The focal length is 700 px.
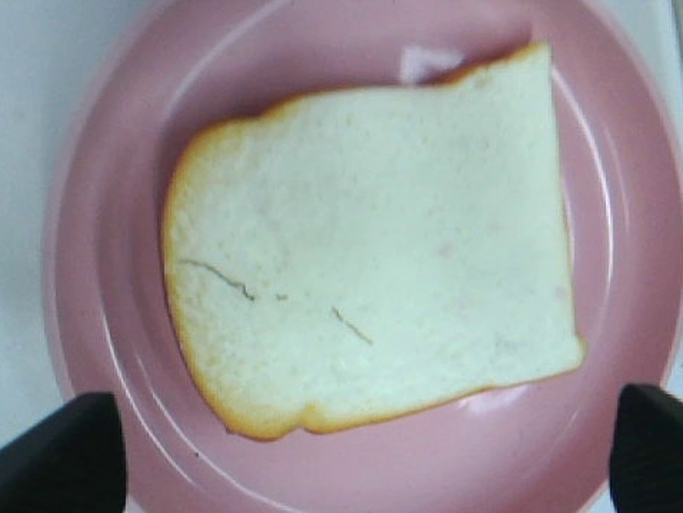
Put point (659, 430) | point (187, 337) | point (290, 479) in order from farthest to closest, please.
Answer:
point (290, 479) → point (187, 337) → point (659, 430)

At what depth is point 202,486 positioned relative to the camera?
224 millimetres

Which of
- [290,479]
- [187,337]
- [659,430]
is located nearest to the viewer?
[659,430]

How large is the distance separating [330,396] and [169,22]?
117 mm

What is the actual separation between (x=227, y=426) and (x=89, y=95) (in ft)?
0.332

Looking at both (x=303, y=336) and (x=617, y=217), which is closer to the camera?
(x=303, y=336)

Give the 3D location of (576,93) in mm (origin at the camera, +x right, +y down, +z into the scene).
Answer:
(80, -55, 237)

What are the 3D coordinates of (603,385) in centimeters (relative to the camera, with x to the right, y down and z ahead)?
(9.6, 4.7, 25.5)

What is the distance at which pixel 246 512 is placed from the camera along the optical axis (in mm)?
229

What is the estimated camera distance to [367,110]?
0.682 ft

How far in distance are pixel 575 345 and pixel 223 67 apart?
5.73 inches

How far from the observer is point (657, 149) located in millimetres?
233

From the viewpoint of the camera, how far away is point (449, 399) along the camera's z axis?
0.226m

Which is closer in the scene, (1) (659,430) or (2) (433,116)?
(1) (659,430)

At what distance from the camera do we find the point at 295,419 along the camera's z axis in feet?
0.706

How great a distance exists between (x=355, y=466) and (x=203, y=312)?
8.4 centimetres

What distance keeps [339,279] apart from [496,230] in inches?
2.08

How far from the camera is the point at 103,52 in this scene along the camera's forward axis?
0.697 feet

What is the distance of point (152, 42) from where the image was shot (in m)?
0.196

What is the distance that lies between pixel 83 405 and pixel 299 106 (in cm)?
11.8

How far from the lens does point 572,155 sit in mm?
242

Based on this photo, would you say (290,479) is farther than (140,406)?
Yes

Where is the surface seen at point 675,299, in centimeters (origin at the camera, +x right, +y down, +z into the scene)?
(11.6, 1.5, 24.3)
